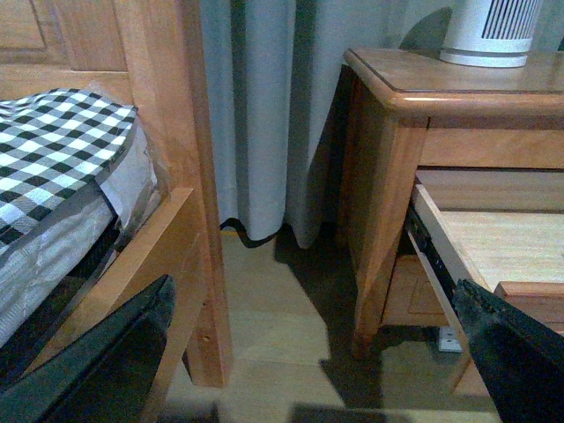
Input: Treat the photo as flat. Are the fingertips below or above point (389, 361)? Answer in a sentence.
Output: The fingertips appear above point (389, 361) in the photo.
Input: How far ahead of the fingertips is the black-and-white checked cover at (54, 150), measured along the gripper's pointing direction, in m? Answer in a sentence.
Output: The along-axis distance from the fingertips to the black-and-white checked cover at (54, 150) works out to 0.172 meters.
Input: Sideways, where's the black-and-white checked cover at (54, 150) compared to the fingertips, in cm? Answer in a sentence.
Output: The lateral offset of the black-and-white checked cover at (54, 150) from the gripper fingertips is 17.8 centimeters left.
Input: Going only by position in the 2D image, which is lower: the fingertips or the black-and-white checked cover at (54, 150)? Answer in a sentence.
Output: The fingertips are lower in the 2D image.
